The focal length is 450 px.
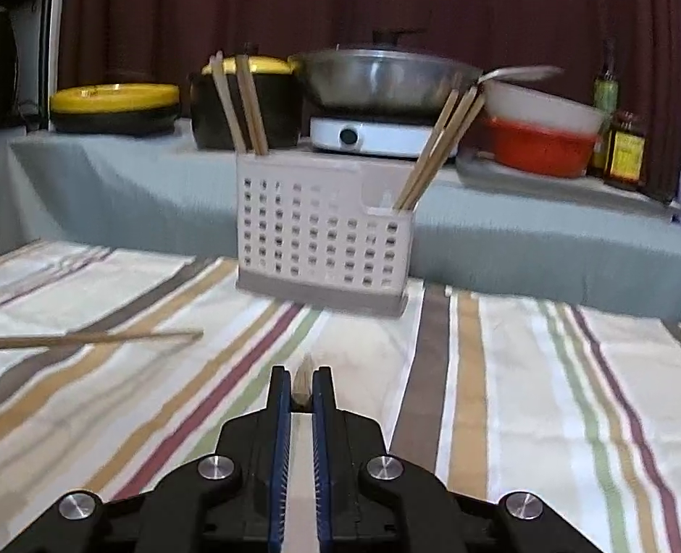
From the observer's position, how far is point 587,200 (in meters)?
0.595

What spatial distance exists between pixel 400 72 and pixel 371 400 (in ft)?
1.526

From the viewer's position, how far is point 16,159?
0.732m

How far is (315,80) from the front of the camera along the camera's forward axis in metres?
0.646

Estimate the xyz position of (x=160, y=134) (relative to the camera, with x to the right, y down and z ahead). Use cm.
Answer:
(-38.4, -30.7, 87.5)

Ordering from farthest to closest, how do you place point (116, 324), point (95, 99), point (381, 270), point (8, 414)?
point (95, 99), point (381, 270), point (116, 324), point (8, 414)

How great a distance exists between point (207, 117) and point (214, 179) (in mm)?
166

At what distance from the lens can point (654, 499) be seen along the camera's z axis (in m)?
0.206

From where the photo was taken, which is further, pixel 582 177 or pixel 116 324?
pixel 582 177

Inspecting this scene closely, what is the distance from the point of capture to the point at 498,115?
644 millimetres

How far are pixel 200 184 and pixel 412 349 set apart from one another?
437 millimetres

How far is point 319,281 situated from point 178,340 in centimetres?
15.6

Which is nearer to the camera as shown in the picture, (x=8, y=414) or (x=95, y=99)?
(x=8, y=414)

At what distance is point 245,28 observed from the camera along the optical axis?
3.455ft

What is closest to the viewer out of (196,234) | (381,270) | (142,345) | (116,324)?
(142,345)

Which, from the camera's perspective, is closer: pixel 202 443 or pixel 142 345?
pixel 202 443

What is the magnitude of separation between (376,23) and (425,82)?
0.497 meters

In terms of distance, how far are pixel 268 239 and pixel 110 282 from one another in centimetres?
19.7

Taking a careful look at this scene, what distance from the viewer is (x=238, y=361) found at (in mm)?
347

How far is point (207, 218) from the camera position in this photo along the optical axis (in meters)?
0.633

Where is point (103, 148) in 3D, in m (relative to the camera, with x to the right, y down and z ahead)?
(-0.426, -0.235, 0.706)

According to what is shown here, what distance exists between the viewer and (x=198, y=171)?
67.4cm

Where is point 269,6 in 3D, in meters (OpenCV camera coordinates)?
(-0.173, -0.711, 1.013)
